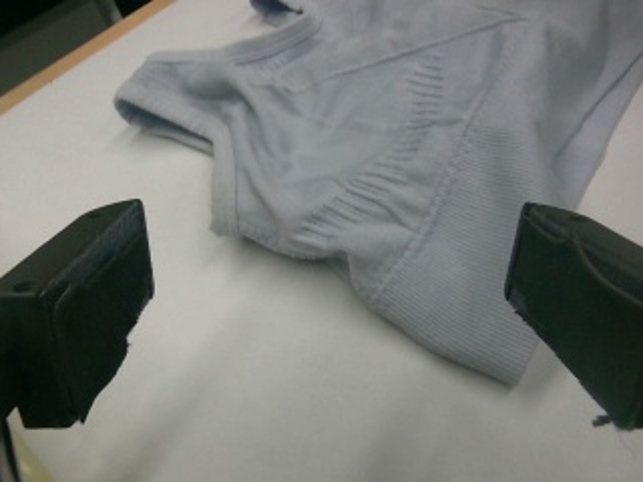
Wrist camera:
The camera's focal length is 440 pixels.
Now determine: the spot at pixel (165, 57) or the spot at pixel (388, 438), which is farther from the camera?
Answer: The spot at pixel (165, 57)
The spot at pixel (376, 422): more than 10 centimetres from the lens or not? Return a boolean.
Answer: True
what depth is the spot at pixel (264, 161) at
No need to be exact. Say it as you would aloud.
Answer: Twenty-two centimetres
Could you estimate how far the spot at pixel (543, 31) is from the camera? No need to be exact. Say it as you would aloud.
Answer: Twenty-one centimetres
